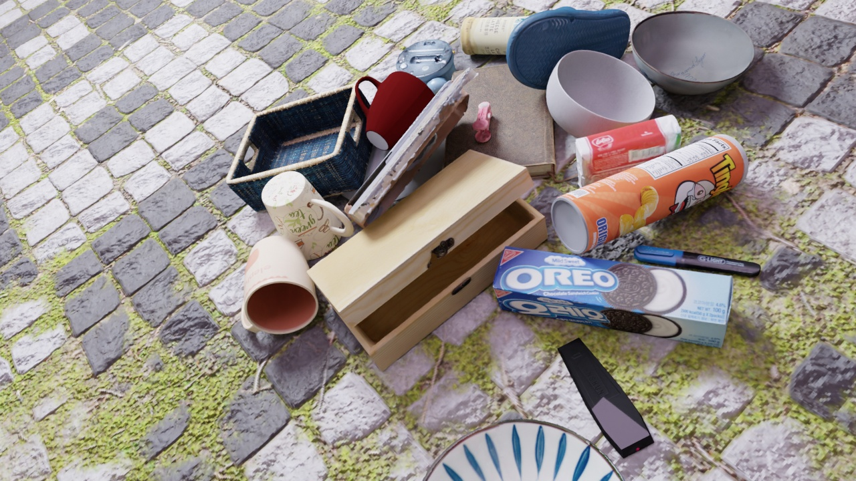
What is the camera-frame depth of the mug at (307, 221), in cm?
77.8
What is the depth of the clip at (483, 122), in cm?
80.3
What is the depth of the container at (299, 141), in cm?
86.4
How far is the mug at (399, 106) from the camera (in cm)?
82.8
